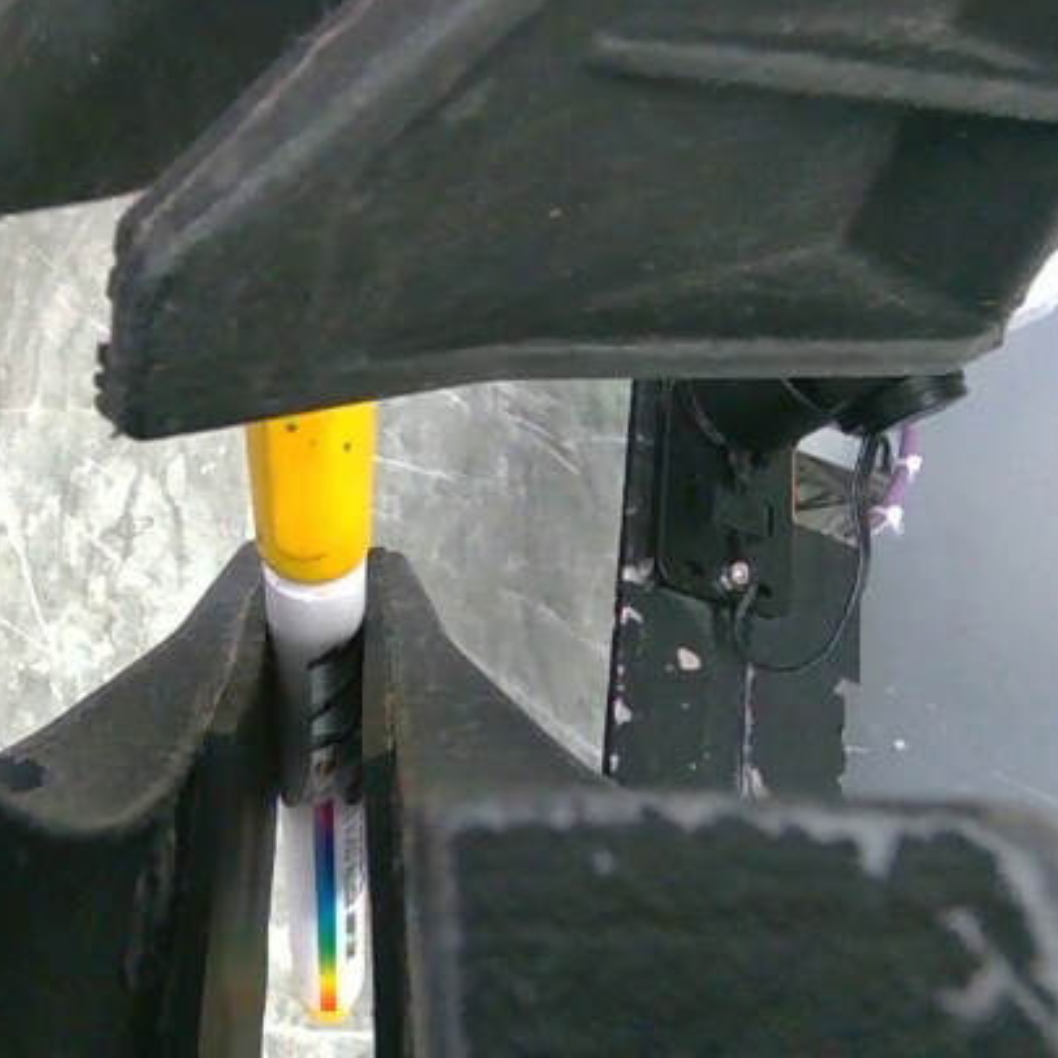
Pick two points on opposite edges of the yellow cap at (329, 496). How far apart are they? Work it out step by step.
Physical size ≈ 1.1 cm
Opposite edges: (252, 501), (375, 494)
Size in the image = √((375 - 252)² + (501 - 494)²) = 123 px
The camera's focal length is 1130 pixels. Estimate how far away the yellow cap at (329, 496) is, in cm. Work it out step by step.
Distance from the camera = focal length × physical size / size in the image = 1130 × 1.1 / 123 = 10.1 cm
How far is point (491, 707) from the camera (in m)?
0.091
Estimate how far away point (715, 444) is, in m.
0.507
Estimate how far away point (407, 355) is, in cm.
7.2
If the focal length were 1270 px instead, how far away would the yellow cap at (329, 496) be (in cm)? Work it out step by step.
Distance from the camera = focal length × physical size / size in the image = 1270 × 1.1 / 123 = 11.4 cm
